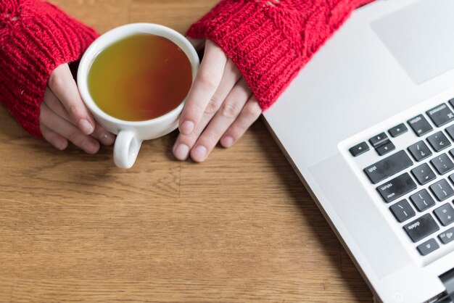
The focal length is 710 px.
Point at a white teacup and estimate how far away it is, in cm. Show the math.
Pixel: (129, 127)
Endpoints: (125, 167), (139, 23)
Span in pixels = sqrt((139 - 125)^2 + (167 - 23)^2) = 145 px
Real span: about 12.1 cm
Distance = focal length * real span / span in pixels = 710 * 12.1 / 145 = 59.2 cm
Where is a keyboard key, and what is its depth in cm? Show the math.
Pixel: (388, 167)
Endpoints: (368, 176), (409, 156)
Span in pixels = sqrt((409 - 368)^2 + (176 - 156)^2) = 46 px
Real span: about 3.8 cm
Distance = focal length * real span / span in pixels = 710 * 3.8 / 46 = 58.7 cm
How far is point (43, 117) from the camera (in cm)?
63.6
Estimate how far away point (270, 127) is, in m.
0.626
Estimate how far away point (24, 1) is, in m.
0.639
